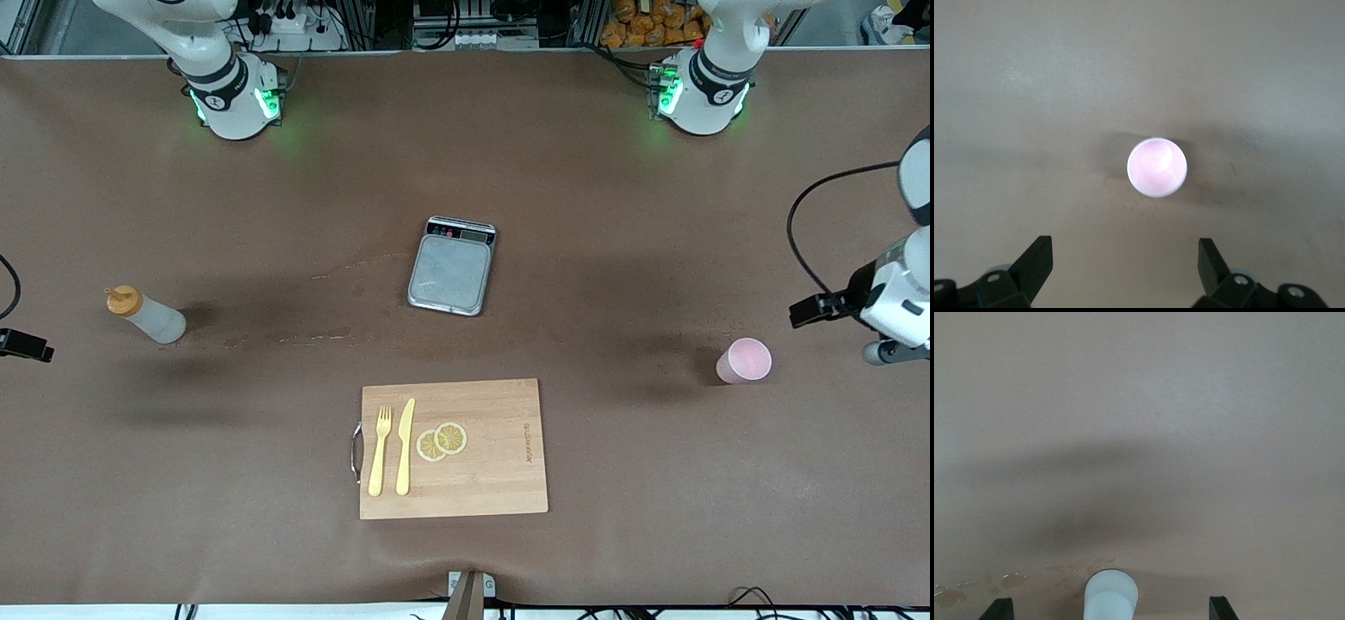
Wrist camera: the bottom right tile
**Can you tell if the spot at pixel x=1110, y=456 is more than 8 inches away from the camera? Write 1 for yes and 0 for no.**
1

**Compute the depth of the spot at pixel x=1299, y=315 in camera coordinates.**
40.6 centimeters

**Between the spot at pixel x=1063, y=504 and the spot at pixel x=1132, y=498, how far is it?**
8.9 centimeters

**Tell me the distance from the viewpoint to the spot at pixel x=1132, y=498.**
42.9 centimeters

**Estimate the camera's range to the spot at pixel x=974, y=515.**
42.8 centimeters

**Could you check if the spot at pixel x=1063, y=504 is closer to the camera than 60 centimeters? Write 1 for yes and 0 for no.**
1

